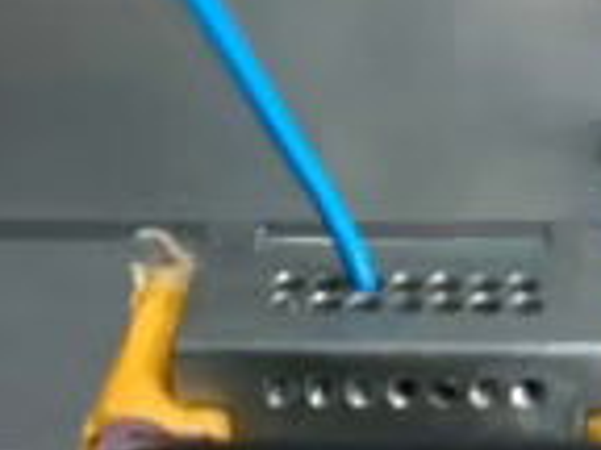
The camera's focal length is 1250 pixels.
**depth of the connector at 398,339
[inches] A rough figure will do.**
5

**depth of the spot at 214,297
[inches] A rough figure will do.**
5

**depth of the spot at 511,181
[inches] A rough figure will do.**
9

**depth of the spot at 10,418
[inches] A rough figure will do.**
11

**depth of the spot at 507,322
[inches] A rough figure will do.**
5

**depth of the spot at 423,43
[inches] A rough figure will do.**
9

